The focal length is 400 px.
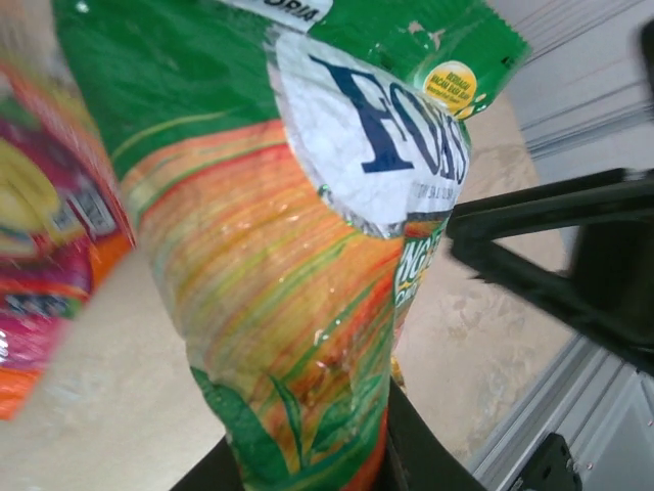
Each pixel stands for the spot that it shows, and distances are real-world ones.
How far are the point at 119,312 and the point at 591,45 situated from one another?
52.6cm

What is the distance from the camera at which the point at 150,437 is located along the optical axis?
0.227m

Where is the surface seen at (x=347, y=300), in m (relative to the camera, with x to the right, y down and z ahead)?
(0.004, 0.009, 0.062)

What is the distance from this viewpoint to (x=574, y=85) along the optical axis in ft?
1.505

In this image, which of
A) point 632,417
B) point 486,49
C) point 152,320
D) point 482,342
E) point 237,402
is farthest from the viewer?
point 632,417

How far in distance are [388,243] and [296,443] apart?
3.5 cm

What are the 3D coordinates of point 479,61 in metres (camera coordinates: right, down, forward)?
(0.043, -0.050, 0.108)

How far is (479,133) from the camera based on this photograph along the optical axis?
1.374 ft

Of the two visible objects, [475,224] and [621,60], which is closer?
[475,224]

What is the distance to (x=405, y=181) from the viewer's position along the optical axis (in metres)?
0.073

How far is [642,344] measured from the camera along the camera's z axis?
0.121 metres

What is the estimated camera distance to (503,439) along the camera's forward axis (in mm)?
379

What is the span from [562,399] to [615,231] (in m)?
0.381

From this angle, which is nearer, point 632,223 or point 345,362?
point 345,362

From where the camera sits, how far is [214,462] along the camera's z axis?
6.2 cm

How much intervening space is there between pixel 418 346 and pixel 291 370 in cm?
30.1

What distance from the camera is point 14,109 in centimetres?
18.4

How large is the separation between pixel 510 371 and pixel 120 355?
35.4 centimetres

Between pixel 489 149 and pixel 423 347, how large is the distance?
0.227 meters

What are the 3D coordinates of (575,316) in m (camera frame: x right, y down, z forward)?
(0.082, 0.024, 0.128)

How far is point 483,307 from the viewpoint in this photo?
387 mm

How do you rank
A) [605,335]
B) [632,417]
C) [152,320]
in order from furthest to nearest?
[632,417] > [152,320] > [605,335]

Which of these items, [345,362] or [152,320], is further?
[152,320]
